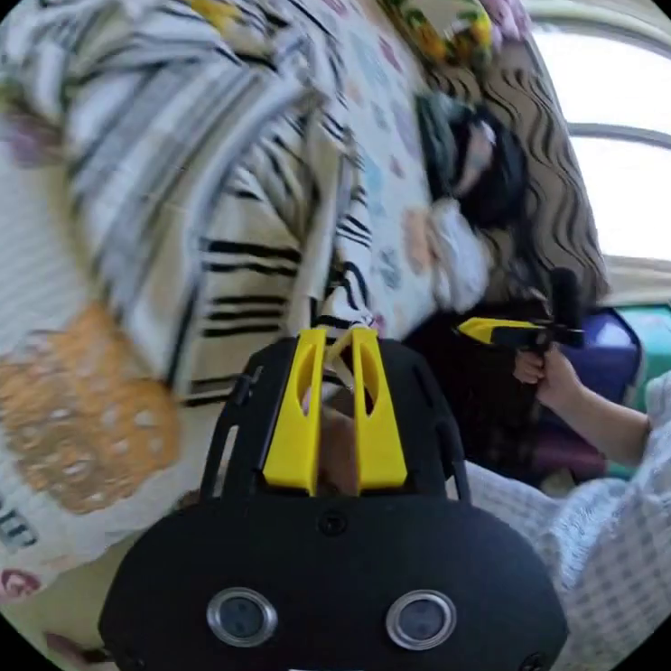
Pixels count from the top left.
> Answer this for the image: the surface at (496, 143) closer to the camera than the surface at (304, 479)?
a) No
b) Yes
a
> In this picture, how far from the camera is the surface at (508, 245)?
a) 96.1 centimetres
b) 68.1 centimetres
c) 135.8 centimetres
b
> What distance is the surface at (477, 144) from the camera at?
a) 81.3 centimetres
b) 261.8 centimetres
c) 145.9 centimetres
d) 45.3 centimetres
d
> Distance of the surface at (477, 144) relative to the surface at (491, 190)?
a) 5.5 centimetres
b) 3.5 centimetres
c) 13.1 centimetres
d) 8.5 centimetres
c
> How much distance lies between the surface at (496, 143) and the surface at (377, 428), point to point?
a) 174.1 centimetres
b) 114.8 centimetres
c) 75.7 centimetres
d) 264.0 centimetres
c
